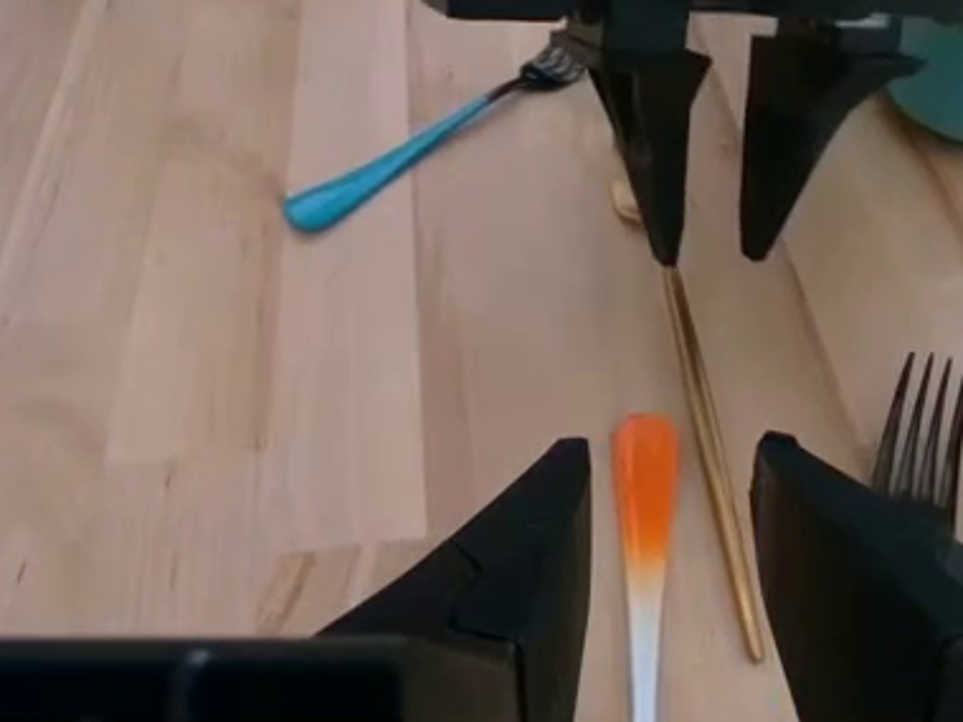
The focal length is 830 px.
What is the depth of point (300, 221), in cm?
29.3
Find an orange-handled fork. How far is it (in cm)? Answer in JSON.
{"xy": [644, 439], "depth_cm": 25.7}
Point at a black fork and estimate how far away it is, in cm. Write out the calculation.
Pixel: (921, 457)
Endpoints: (881, 441), (961, 451)
Size in pixels = sqrt((961 - 881)^2 + (451 - 441)^2) = 81 px
True size ≈ 2.7 cm
Depth = focal length * true size / size in pixels = 830 * 2.7 / 81 = 27.7 cm
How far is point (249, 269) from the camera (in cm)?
28.5
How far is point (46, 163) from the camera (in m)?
0.30
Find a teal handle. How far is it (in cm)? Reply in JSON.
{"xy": [318, 206], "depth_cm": 29.7}
